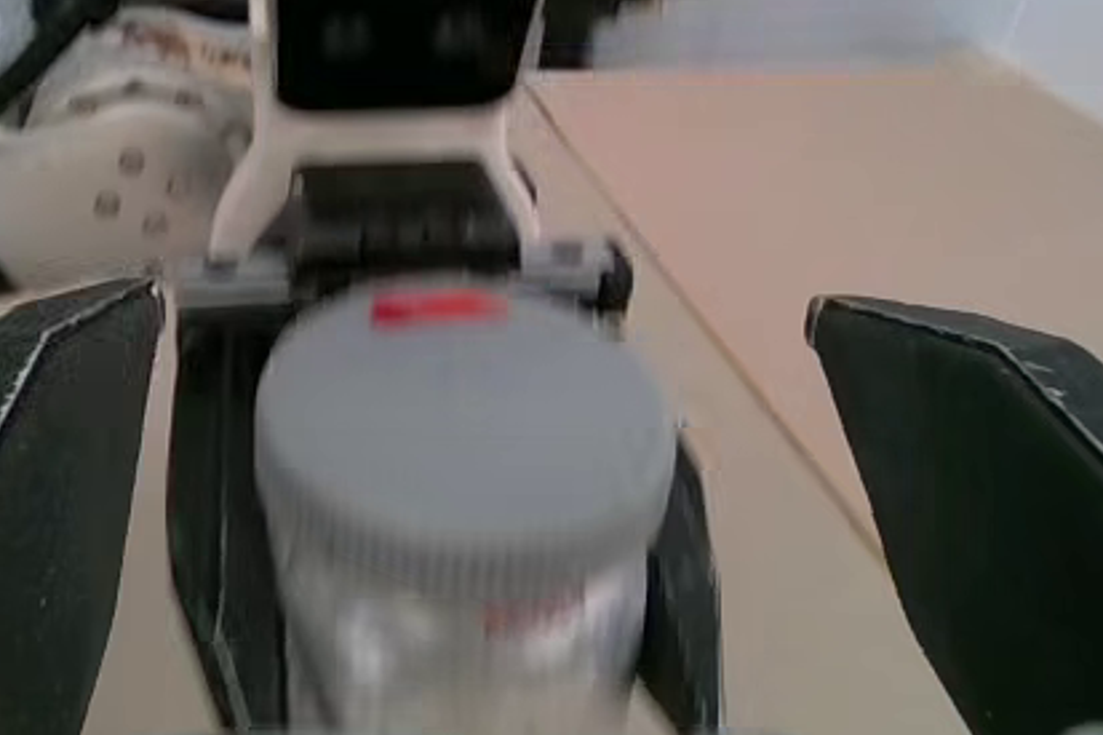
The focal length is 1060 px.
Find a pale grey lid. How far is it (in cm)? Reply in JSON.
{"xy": [466, 442], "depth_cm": 10.9}
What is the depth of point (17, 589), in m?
0.068
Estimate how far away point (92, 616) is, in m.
0.080
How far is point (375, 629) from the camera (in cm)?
10.3
